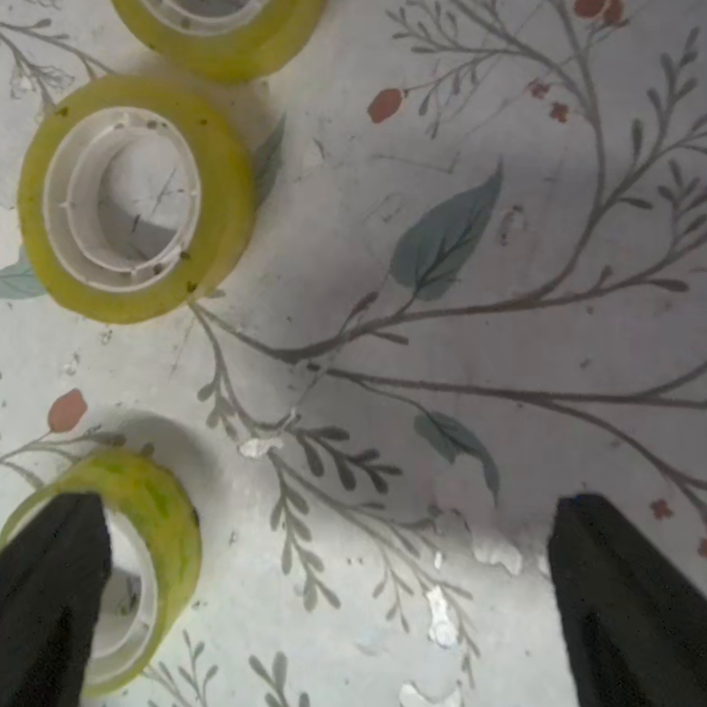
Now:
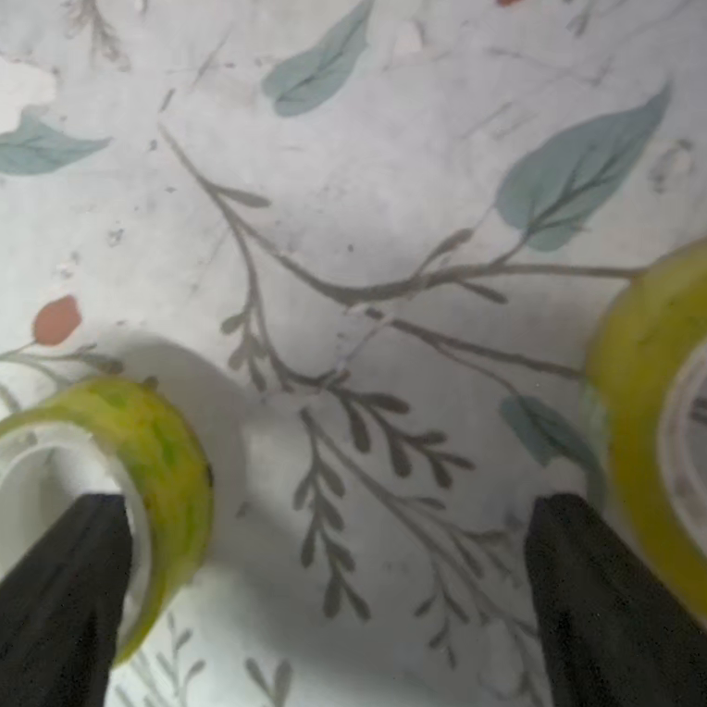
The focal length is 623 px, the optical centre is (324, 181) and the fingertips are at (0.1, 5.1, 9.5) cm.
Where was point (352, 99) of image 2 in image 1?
[276, 205]
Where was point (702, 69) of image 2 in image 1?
[522, 152]
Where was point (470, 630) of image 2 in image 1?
[415, 600]
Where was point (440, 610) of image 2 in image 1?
[392, 588]
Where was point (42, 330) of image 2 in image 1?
[55, 421]
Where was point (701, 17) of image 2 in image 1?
[516, 114]
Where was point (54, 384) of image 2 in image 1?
[69, 462]
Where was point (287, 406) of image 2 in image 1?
[256, 449]
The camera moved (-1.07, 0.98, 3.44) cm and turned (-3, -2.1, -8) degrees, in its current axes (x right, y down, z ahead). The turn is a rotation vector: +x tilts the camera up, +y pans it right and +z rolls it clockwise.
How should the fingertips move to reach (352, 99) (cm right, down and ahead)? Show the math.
In image 1: (276, 205)
Lens distortion: small, but non-square pixels can throw off triangulation
Estimated depth ≈ 10.9 cm
Right of the camera = (x - centre x) * depth / focal length = (352 - 324) * 10.9 / 623 = 0.5 cm
Down from the camera = (y - centre y) * depth / focal length = (99 - 181) * 10.9 / 623 = -1.4 cm
From the fingertips = (right, down, depth) - fingertips = (0.5, -1.4, 10.9) - (0.1, 5.1, 9.5) = (0.4, -6.5, 1.4) cm
Between the fingers? no
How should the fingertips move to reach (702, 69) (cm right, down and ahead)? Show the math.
In image 1: (522, 152)
Lens distortion: small
Corrected for the turn = (522, 152) rotated by (3, 2.1, 8) degrees = (552, 149)
Disparity in x = 552 - 702 = -150 px
Pixels from centre = 552 - 324 = 228 px
Depth = (focal length * move right - pixels from centre * move ahead) / disparity = (623 * (-1.07) - 228 * 3.44) / (-150) = (-666.61 - 784.32) / (-150) = -1450.93 / (-150) = 9.7 cm
Right of the camera = (x - centre x) * depth / focal length = (702 - 324) * 9.7 / 623 = 5.9 cm
Down from the camera = (y - centre y) * depth / focal length = (69 - 181) * 9.7 / 623 = -1.7 cm
From the fingertips = (right, down, depth) - fingertips = (5.9, -1.7, 9.7) - (0.1, 5.1, 9.5) = (5.8, -6.8, 0.2) cm
Between the fingers? no
